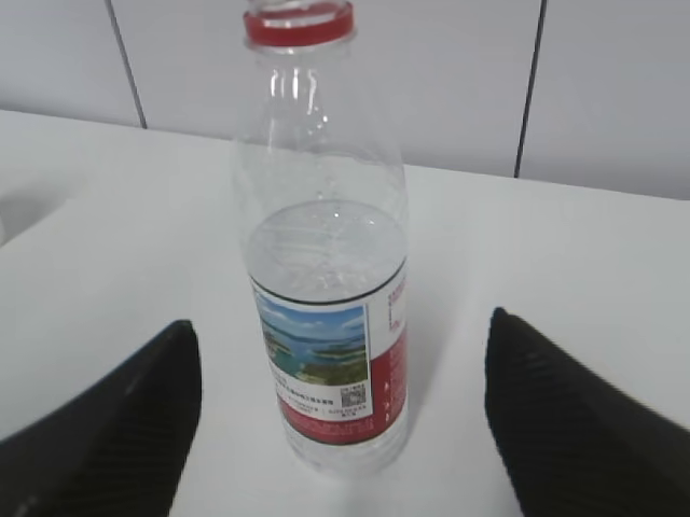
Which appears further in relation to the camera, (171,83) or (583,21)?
(171,83)

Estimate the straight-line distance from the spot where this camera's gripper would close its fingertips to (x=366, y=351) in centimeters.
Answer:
8.4

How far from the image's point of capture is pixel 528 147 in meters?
0.49

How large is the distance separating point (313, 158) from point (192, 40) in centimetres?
45.0

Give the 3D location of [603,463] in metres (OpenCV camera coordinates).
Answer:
(0.034, 0.030, 0.071)

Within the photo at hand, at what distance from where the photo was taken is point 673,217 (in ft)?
1.31

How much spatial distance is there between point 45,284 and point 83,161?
196 mm

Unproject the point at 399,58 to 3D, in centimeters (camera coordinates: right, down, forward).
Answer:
(4.7, -16.3, 47.9)

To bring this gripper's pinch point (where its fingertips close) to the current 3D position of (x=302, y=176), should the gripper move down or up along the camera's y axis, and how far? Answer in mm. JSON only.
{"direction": "up", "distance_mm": 43}

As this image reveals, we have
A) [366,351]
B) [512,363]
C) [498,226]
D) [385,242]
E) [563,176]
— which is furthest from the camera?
[563,176]

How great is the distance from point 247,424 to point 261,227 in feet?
0.53

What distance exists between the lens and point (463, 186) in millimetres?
453

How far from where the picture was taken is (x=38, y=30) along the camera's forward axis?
0.59 m

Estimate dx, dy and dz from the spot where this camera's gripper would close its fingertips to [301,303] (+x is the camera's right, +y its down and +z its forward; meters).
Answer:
(-0.015, -0.003, 0.063)

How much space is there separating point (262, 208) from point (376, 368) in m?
0.09

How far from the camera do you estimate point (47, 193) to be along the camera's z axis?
494 millimetres

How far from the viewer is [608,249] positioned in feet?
1.23

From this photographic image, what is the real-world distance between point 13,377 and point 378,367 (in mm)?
242

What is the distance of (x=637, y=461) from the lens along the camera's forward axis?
0.217 feet

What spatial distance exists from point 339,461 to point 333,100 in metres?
0.37

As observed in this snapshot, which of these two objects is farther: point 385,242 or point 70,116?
point 70,116

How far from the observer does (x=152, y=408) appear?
0.308 ft

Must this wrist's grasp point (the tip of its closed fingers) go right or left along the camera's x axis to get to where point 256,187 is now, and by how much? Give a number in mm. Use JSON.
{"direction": "left", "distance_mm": 25}

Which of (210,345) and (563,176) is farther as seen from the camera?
(563,176)

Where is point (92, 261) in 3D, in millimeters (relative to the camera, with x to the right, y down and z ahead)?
(-195, 17, 407)

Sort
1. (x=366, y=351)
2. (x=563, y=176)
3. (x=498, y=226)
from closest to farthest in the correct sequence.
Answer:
1. (x=366, y=351)
2. (x=498, y=226)
3. (x=563, y=176)

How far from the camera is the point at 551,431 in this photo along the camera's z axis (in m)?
0.09
